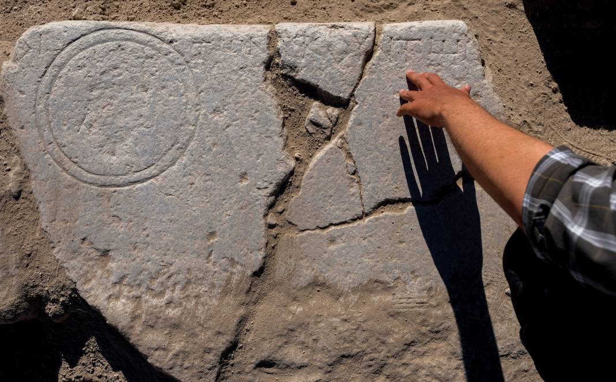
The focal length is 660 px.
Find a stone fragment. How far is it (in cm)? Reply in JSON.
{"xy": [384, 102], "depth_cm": 133.8}
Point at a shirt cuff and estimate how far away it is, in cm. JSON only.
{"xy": [546, 193], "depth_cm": 93.9}
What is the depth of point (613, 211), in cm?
88.9
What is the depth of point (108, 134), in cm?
131.6
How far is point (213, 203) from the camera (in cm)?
131.2
